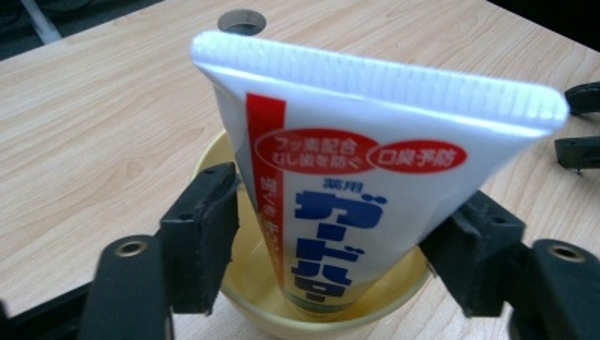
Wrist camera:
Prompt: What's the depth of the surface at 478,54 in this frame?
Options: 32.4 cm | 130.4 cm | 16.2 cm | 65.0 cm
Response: 32.4 cm

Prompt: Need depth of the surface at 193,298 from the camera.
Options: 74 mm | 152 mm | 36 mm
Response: 74 mm

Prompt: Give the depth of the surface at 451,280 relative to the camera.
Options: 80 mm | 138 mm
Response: 80 mm

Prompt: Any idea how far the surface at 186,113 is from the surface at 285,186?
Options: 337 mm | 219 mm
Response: 219 mm

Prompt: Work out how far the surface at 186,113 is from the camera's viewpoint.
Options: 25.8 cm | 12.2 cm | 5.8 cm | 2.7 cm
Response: 25.8 cm

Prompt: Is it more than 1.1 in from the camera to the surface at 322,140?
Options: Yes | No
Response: Yes

